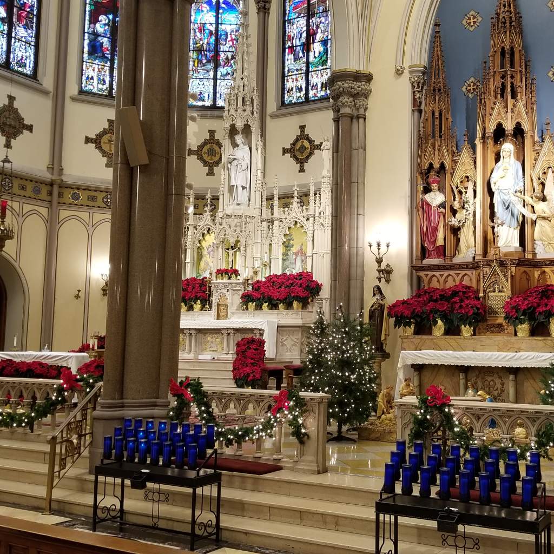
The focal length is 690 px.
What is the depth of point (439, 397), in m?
6.840
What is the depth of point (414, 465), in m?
5.566
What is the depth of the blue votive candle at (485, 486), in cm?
498.8
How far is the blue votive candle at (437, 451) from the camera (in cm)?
568.0
